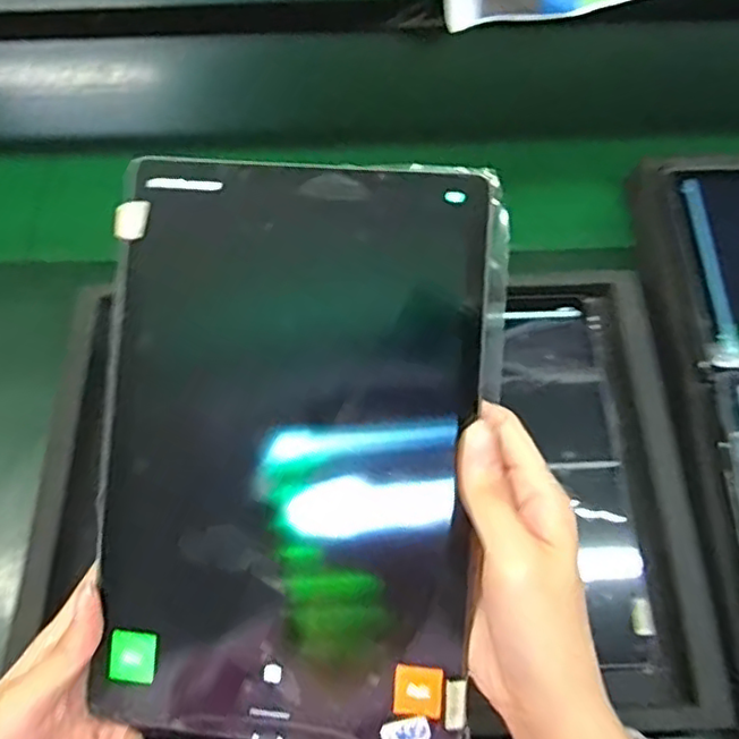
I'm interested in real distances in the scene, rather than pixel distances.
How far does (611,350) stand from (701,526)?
138mm

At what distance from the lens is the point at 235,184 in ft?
1.045

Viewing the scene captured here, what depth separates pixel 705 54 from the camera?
31.95 inches

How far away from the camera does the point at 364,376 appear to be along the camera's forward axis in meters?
0.322

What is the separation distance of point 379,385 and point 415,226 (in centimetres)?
7.3

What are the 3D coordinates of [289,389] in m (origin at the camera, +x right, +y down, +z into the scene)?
(-0.036, 0.007, 0.325)

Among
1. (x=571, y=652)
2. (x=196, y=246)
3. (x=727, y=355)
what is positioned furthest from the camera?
(x=727, y=355)

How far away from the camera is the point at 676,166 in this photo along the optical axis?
1.912 feet

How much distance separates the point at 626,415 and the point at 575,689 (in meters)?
0.280

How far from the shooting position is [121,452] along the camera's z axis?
1.078 feet

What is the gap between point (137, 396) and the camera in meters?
0.326

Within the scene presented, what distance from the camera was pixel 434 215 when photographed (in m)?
0.313

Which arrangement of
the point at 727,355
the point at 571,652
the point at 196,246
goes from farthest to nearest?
the point at 727,355
the point at 196,246
the point at 571,652

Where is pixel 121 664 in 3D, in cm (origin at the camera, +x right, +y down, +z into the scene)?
(-10.9, 12.7, 33.3)

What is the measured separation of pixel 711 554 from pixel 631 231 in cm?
28.7

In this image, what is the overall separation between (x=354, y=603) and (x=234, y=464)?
0.080 meters

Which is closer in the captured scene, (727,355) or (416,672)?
(416,672)

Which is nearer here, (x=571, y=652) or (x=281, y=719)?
(x=571, y=652)

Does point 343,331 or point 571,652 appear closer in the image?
point 571,652

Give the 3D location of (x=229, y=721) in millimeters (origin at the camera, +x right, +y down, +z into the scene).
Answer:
(-61, 149, 331)

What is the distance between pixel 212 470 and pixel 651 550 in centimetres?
31.1

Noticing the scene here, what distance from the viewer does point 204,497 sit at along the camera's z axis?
32.6cm

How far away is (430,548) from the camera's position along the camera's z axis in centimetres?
32.6
